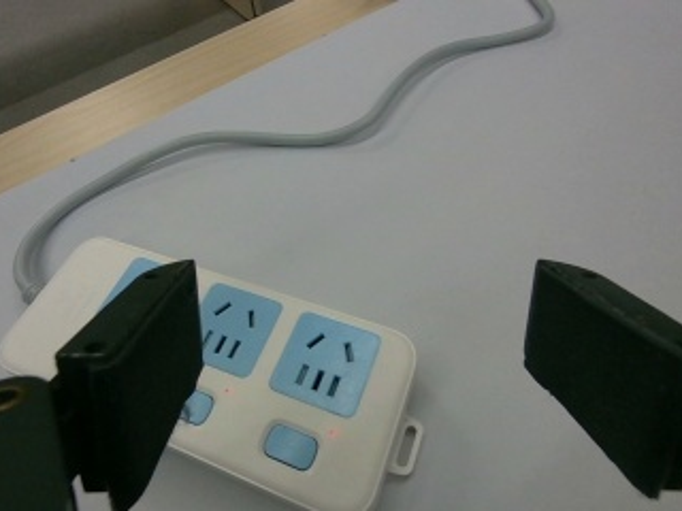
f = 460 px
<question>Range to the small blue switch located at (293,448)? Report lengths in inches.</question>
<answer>6.3in.</answer>
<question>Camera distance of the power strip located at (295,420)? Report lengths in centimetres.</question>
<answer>16.5cm.</answer>
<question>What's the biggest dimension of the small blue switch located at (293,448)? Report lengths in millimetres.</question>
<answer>17mm.</answer>
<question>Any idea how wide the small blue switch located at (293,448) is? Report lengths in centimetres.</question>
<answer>1.2cm.</answer>
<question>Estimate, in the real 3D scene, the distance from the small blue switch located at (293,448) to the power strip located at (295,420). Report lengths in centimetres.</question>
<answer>0.9cm.</answer>
